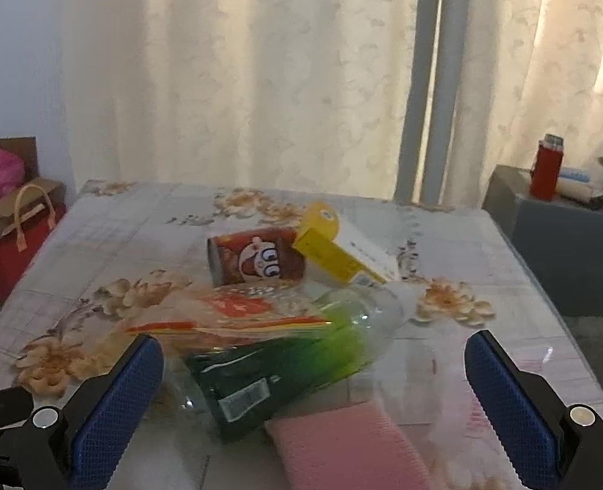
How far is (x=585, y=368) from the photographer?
28.1 cm

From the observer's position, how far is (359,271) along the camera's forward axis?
0.334 m

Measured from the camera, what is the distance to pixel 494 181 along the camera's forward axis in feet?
3.549

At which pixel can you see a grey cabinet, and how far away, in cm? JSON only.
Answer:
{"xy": [567, 238], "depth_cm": 90.3}

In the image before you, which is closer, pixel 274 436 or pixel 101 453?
pixel 101 453

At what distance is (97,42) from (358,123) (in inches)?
38.14

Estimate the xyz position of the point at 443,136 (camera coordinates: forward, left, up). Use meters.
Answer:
(1.017, -0.415, 0.320)

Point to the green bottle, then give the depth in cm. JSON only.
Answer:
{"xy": [282, 366], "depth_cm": 22.6}

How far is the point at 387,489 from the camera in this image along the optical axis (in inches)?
6.82

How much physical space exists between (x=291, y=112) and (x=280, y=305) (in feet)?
3.075

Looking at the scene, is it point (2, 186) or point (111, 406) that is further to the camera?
point (2, 186)

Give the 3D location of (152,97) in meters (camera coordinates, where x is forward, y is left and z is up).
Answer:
(1.161, 0.522, 0.510)

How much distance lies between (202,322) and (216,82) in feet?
3.505

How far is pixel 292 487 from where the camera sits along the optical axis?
0.603ft

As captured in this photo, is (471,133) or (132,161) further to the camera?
(132,161)

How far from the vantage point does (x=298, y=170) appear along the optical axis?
117.5 centimetres

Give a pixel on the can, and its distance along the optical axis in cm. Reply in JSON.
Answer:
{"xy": [257, 256], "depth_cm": 33.9}

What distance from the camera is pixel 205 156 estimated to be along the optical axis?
1235 millimetres

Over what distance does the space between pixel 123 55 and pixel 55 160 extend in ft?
1.472

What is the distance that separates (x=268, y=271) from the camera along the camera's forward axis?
33.7cm

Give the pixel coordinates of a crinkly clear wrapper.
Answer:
[244,312]
